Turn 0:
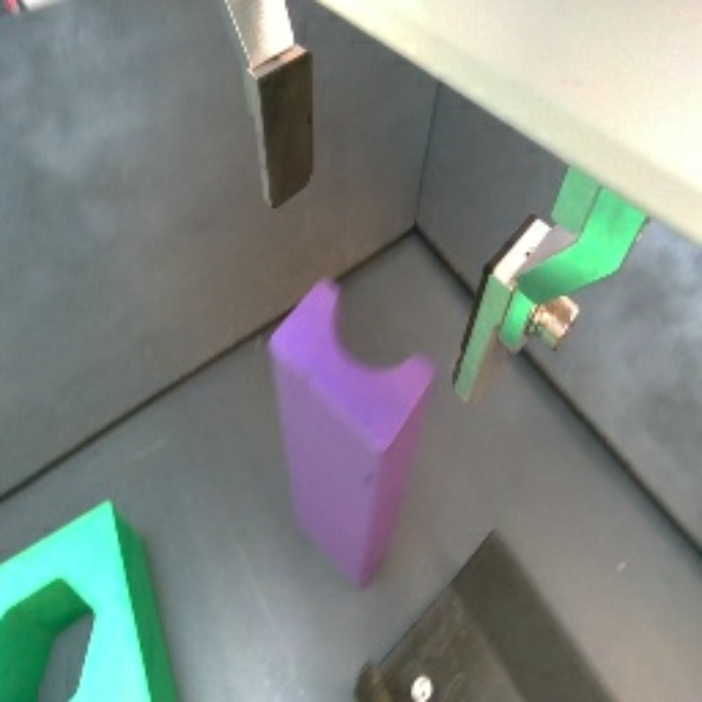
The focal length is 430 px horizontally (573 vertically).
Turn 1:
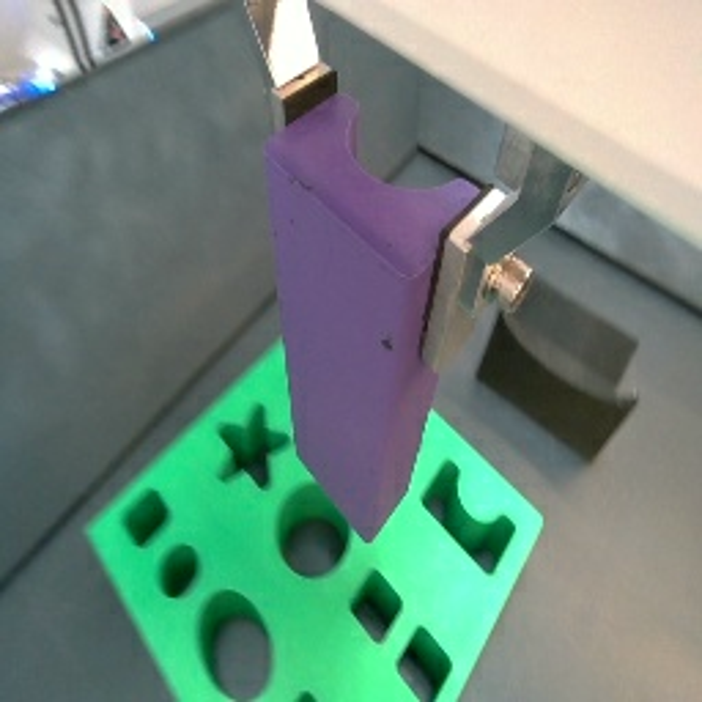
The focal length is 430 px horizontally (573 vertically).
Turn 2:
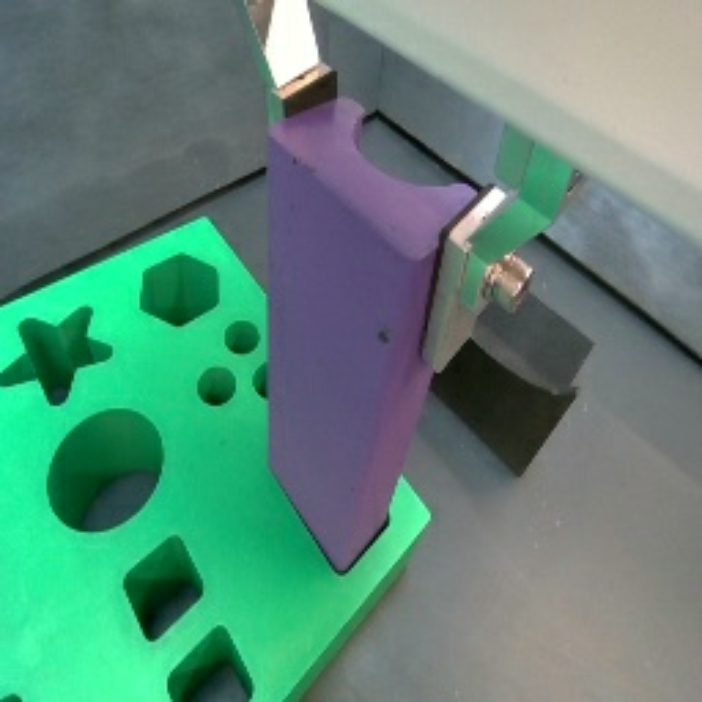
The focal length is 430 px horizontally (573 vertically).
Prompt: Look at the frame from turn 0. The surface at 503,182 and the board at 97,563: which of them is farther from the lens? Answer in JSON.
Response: {"estimate": "surface at 503,182"}

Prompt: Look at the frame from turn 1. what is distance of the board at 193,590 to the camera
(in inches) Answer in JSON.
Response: {"estimate_in": 10.9}

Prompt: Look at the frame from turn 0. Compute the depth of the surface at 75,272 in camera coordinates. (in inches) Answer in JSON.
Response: {"estimate_in": 11.7}

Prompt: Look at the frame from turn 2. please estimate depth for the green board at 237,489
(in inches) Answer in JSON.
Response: {"estimate_in": 8.6}

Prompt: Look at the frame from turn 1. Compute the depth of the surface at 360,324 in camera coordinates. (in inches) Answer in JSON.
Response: {"estimate_in": 5.3}

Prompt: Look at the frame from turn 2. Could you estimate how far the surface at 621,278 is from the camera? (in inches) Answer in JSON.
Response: {"estimate_in": 16.9}

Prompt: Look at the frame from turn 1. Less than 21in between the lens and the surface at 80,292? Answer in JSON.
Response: {"estimate": true}

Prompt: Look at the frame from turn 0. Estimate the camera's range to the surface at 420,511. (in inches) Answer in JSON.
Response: {"estimate_in": 11.8}

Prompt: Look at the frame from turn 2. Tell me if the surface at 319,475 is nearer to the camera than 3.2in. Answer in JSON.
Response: {"estimate": false}

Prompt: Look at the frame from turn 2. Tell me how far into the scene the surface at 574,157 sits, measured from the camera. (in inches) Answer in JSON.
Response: {"estimate_in": 2.5}

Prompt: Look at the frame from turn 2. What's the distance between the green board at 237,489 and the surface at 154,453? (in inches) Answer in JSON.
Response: {"estimate_in": 2.5}

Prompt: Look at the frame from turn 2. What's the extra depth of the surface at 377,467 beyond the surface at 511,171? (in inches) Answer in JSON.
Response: {"estimate_in": 2.6}

